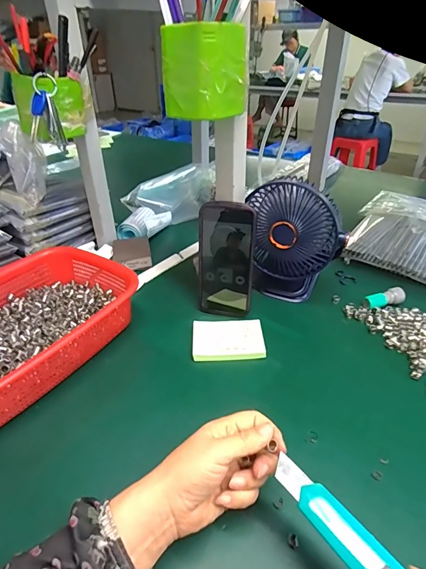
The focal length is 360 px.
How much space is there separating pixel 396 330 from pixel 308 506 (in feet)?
1.09

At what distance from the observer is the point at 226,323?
51.5 cm

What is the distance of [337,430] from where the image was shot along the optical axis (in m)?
0.38

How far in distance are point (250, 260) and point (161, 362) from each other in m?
0.18

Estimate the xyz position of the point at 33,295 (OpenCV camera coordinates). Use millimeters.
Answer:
(-272, 17, 544)

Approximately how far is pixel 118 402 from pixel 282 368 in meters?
0.20

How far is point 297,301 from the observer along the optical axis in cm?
57.6

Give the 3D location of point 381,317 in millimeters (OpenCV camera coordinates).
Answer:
(251, 48, 532)

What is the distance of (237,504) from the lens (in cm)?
28.4

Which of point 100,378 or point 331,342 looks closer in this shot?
point 100,378

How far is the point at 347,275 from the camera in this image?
2.093 ft

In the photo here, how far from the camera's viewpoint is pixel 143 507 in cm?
25.9

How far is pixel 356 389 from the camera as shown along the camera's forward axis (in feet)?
1.39

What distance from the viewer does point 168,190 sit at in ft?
2.83

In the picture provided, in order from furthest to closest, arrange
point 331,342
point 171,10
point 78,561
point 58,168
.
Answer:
1. point 58,168
2. point 331,342
3. point 171,10
4. point 78,561

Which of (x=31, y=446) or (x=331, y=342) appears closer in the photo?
(x=31, y=446)

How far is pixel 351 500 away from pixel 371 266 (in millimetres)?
433

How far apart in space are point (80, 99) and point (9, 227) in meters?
0.24

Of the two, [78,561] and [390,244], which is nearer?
[78,561]

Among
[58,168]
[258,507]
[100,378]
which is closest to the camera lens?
[258,507]

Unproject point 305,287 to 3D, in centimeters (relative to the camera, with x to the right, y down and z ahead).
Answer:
(14.9, 0.4, 58.0)

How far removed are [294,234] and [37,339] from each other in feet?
1.19

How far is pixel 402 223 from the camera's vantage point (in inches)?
30.22
